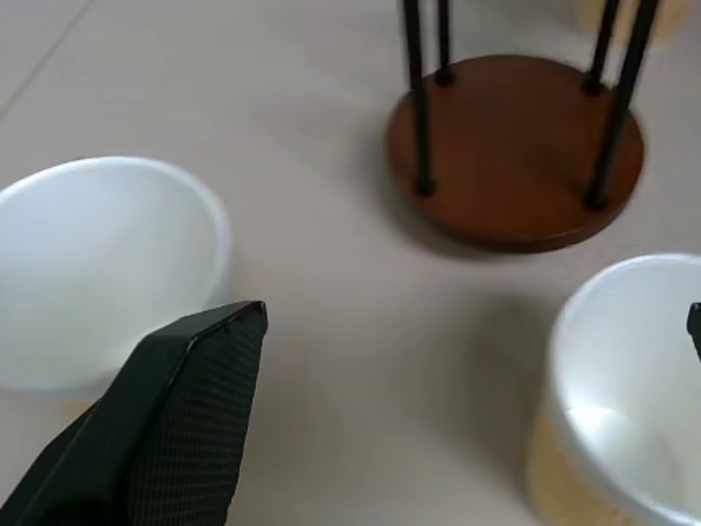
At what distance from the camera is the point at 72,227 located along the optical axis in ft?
0.659

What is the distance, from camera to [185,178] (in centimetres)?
18.7

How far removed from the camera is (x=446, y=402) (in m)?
0.232

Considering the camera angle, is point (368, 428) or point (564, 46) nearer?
point (368, 428)

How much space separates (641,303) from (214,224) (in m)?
0.125

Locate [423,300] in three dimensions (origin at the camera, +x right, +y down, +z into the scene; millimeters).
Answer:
(30, 15, 255)

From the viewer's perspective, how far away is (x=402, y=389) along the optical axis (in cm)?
23.5

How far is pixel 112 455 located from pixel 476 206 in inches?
7.79

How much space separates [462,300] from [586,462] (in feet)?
0.378

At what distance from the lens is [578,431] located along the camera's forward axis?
0.145 metres

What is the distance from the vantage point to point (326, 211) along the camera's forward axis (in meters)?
0.282

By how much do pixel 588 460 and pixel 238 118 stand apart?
0.235 m

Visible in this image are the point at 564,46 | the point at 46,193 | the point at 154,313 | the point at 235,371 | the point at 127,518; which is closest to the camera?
the point at 127,518

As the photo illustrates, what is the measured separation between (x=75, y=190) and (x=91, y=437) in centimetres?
14.6

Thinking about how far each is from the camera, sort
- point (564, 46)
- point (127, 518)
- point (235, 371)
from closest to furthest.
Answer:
point (127, 518) < point (235, 371) < point (564, 46)

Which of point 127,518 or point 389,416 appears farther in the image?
point 389,416

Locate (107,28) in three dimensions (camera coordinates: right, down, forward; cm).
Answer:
(-13.1, -12.8, 35.9)

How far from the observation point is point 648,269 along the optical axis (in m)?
0.164

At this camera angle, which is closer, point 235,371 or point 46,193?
point 235,371

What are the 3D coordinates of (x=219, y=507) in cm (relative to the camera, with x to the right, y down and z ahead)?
(-1.7, 3.1, 8.2)

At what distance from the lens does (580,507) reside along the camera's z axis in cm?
16.6

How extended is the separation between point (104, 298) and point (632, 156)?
0.205 m

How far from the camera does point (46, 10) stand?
0.369 meters
